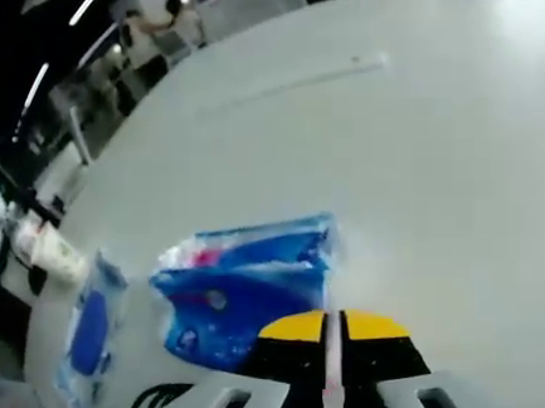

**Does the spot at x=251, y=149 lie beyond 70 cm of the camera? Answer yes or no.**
no

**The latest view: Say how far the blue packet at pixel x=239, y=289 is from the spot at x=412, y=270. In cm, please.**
10.3 cm

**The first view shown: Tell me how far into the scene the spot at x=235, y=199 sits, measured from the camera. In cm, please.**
24.7 cm

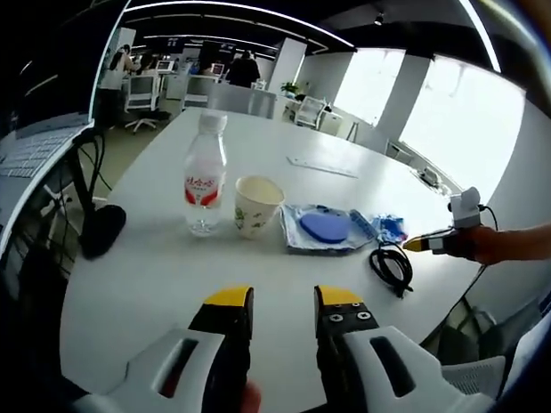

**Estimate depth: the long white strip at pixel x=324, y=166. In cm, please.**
64.2 cm

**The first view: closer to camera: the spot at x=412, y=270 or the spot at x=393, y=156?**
the spot at x=412, y=270

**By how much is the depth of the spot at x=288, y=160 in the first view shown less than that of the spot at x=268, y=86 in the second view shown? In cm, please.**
497.7 cm

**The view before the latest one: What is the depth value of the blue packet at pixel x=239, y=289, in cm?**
15.6 cm

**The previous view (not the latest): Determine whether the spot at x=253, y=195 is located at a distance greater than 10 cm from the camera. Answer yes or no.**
yes

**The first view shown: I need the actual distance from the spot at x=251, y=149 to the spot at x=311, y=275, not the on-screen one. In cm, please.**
18.7 cm

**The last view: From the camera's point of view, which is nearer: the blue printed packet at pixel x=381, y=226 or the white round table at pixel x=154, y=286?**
the white round table

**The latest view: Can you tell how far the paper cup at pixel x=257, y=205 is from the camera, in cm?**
24.6 cm

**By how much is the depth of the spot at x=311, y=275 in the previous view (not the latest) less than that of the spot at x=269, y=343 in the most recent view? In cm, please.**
4.3 cm

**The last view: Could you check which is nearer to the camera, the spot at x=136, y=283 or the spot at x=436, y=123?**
the spot at x=136, y=283

